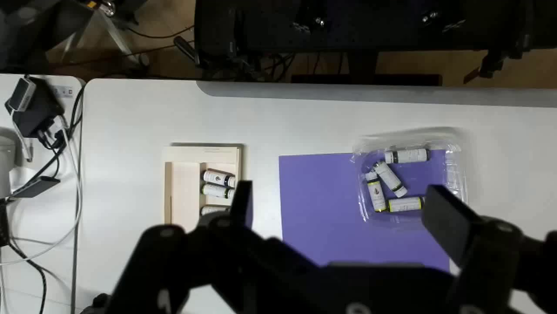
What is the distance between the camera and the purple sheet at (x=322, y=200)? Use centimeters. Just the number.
66.5

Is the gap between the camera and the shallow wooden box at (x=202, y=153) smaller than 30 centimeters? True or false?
False

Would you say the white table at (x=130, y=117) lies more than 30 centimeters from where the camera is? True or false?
True

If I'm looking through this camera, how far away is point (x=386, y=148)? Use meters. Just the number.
0.627

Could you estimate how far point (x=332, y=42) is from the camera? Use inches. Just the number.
25.3

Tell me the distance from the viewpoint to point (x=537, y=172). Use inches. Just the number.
22.6

